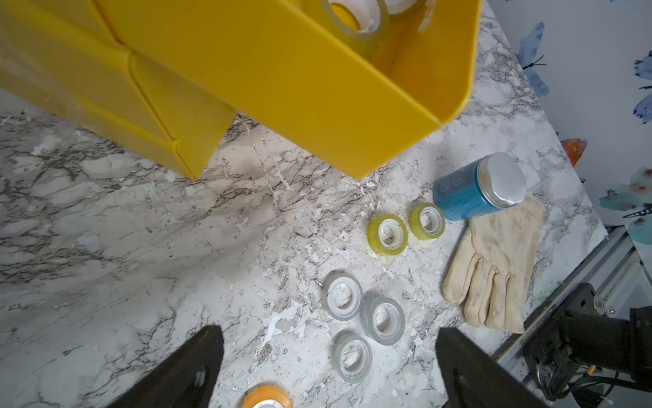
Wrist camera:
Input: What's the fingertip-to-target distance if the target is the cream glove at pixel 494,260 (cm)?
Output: Something like 33.9 centimetres.
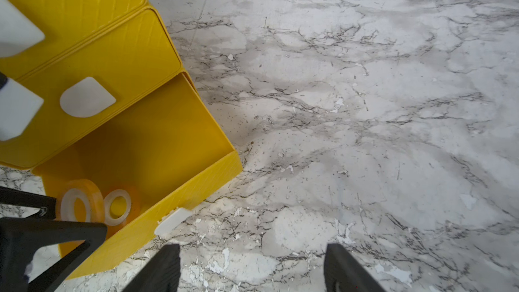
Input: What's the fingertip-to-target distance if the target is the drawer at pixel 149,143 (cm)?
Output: Something like 24.2 centimetres.
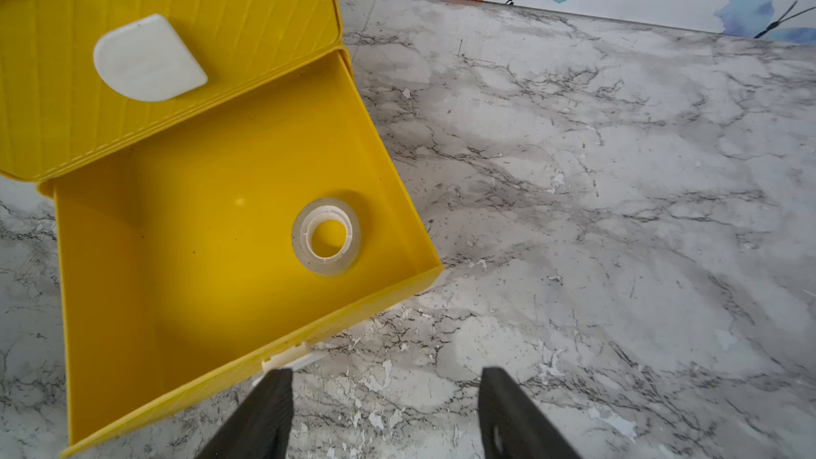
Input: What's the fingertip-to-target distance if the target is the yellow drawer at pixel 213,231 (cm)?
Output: Something like 18.1 centimetres.
